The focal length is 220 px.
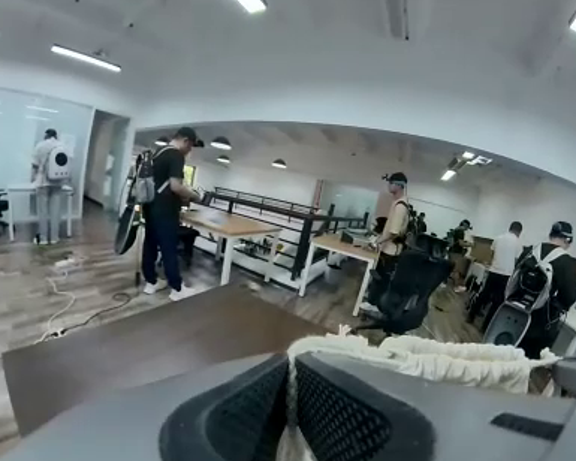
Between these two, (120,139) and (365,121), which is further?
(120,139)

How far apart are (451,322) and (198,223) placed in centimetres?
352.3

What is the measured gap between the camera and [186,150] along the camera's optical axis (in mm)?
1887

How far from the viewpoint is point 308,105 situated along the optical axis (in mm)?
2617

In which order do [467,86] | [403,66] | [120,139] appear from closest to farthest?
1. [467,86]
2. [403,66]
3. [120,139]

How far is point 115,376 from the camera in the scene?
0.341 metres

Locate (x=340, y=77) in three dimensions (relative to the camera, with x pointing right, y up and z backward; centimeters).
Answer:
(62.7, 186.4, -241.6)

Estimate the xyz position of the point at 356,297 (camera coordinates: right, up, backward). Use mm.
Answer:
(967, -932, -3002)

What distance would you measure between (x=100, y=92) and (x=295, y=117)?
13.323 ft

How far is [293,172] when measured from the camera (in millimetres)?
5468

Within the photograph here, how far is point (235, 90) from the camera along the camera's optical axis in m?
3.080

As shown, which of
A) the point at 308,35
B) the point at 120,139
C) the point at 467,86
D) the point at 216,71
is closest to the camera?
the point at 467,86

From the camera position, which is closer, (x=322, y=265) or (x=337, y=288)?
(x=337, y=288)

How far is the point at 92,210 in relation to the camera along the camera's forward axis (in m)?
4.421

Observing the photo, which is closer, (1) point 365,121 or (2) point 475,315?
(1) point 365,121

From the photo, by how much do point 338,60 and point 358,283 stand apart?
3.226 meters

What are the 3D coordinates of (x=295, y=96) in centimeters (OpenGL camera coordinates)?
(9.4, 173.0, -268.4)

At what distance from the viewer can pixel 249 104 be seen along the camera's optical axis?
2.995 m

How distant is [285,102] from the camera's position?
275.1 centimetres

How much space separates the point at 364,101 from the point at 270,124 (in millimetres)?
1312

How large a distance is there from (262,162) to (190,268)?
3621mm

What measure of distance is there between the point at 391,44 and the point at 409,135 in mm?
1181

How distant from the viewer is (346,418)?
0.064 metres
